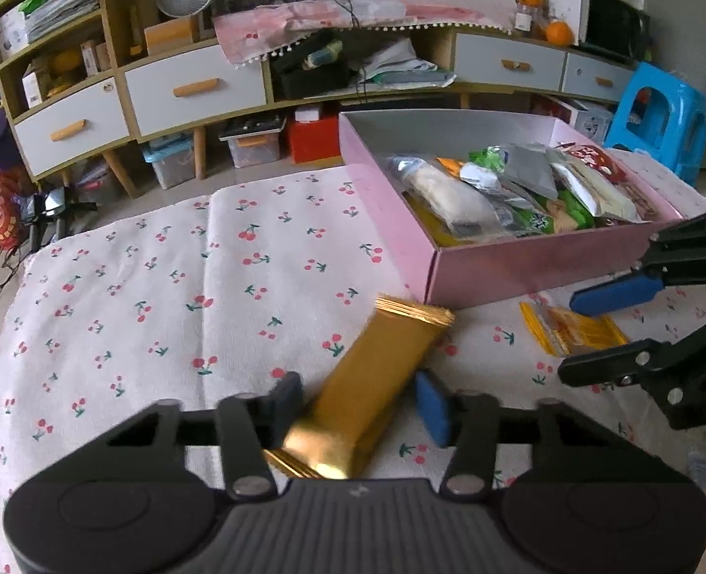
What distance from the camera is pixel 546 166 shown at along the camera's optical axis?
0.644 ft

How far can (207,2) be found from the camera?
68.8cm

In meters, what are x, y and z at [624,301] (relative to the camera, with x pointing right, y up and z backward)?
(0.155, -0.007, -0.164)

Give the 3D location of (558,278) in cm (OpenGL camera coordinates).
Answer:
(12.6, 0.6, -19.7)

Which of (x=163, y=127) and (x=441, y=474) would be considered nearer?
(x=441, y=474)

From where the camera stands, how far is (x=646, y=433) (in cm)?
12.9

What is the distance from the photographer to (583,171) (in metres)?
0.210

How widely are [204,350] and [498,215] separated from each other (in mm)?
170

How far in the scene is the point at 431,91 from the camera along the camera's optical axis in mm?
929

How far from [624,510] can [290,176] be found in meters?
0.306

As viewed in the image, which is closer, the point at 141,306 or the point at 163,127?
the point at 141,306

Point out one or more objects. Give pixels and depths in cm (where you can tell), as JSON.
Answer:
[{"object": "box", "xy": [507, 266], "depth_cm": 17.5}, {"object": "cherry-print cloth", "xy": [165, 281], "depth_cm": 21.6}, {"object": "gold-wrapped snack bar", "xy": [375, 374], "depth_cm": 15.2}, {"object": "blue stool", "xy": [663, 115]}, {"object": "packet", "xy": [580, 334], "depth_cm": 17.5}]

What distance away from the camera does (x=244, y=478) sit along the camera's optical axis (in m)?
0.061

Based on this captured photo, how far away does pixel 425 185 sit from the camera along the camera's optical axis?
0.673ft

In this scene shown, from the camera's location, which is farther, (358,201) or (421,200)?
(358,201)

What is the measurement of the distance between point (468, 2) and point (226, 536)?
148.0 centimetres

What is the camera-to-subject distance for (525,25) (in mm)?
856

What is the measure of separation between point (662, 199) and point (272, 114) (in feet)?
3.106
